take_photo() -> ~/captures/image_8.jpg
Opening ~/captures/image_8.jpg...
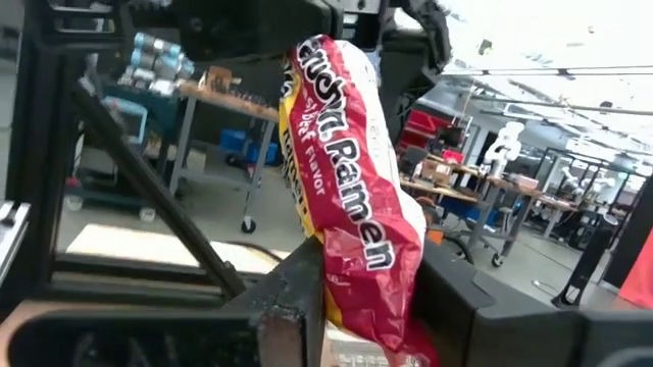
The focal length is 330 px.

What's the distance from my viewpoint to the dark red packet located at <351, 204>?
9 cm
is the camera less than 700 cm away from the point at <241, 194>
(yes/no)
yes
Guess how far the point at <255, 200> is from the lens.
353 cm
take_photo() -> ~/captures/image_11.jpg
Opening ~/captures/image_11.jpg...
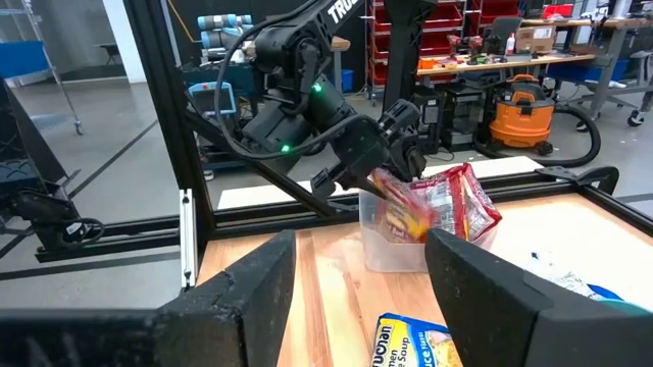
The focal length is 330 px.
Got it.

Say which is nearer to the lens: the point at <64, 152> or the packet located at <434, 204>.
the packet located at <434, 204>
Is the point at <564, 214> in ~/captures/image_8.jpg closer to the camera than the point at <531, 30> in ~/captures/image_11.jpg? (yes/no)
no
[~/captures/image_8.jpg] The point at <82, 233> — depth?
47 cm
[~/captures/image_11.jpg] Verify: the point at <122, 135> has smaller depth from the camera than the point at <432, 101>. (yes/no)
no
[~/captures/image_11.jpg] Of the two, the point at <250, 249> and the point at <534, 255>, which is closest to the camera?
the point at <534, 255>
